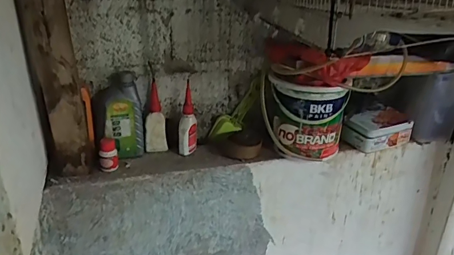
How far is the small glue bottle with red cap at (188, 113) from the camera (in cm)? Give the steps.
Opposite edges: (188, 78), (187, 155)
True size ≈ 18.8 cm
Size in pixels = √((188 − 187)² + (155 − 78)²) = 77 px
Focal length ≈ 410 px
Depth = focal length × true size ÷ size in pixels = 410 × 18.8 ÷ 77 = 100.1 cm
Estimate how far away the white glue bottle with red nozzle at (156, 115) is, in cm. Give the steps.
Opposite edges: (153, 78), (160, 151)
True size ≈ 18.0 cm
Size in pixels = √((160 − 153)² + (151 − 78)²) = 73 px
Depth = focal length × true size ÷ size in pixels = 410 × 18.0 ÷ 73 = 101.1 cm
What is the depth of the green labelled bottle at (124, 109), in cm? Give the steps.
Opposite edges: (120, 71), (125, 158)
True size ≈ 20.3 cm
Size in pixels = √((125 − 120)² + (158 − 71)²) = 87 px
Depth = focal length × true size ÷ size in pixels = 410 × 20.3 ÷ 87 = 95.7 cm
